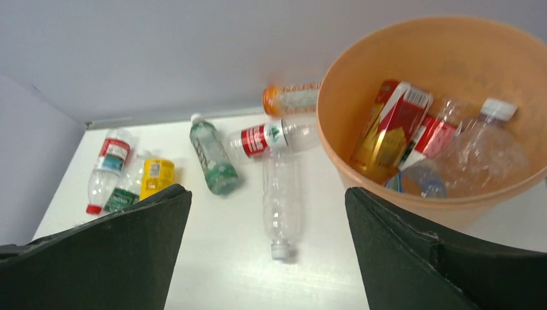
### For this image, determine the depth of the spot at pixel (505, 43). Measure in centimeters. Number only.
30.2

### Please estimate how far the spot at pixel (155, 218) lies from the bin at pixel (333, 152). Measure in centimeters. Number only.
21.4

### Does the bin at pixel (333, 152) lie beyond 59 cm of the camera?
No

### Which is further off, the spot at pixel (15, 60) or the spot at pixel (33, 27)?
spot at pixel (15, 60)

### Along the viewing direction, how far away is the spot at pixel (204, 20)? Measure in centimeters. Number only.
50.9

### Tell me: the spot at pixel (155, 218) or the spot at pixel (332, 129), which is nearer the camera?
spot at pixel (155, 218)

### What depth would a depth sensor at the camera report for the spot at pixel (242, 250)? Measure in centimeters. Number only.
52.9

